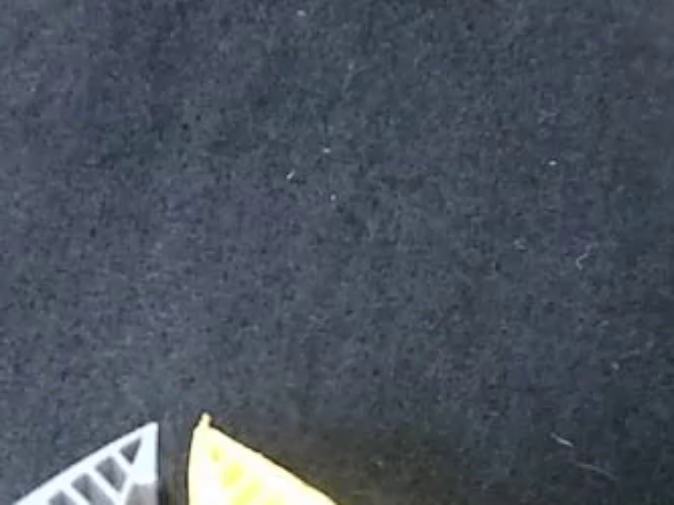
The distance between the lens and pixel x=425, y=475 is 140 mm.
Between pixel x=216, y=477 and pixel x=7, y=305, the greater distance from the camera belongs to pixel x=7, y=305.
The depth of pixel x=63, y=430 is 137 mm.
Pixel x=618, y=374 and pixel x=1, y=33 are 112 mm apart.
